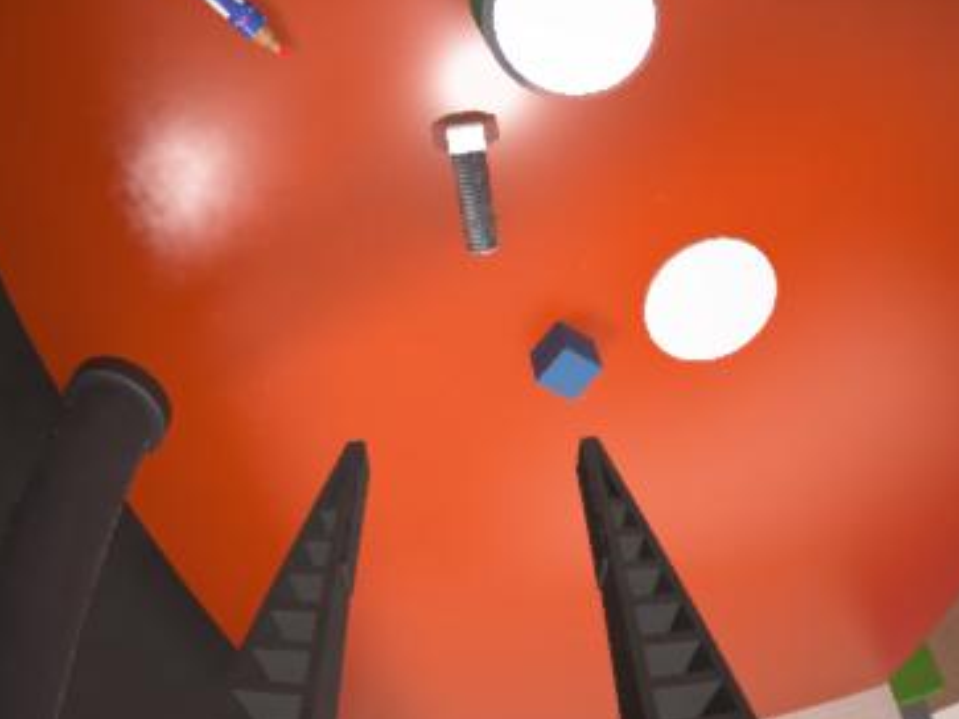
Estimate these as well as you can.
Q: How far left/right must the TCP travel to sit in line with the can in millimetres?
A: right: 35 mm
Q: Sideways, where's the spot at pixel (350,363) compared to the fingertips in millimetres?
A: left: 84 mm
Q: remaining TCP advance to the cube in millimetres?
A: around 215 mm
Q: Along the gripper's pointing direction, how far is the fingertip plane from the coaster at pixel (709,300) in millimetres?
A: around 247 mm
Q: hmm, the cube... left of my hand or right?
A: right
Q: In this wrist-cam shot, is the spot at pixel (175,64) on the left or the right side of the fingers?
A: left
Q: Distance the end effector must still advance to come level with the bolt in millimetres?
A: around 217 mm
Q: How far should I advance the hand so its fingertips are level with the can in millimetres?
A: around 116 mm
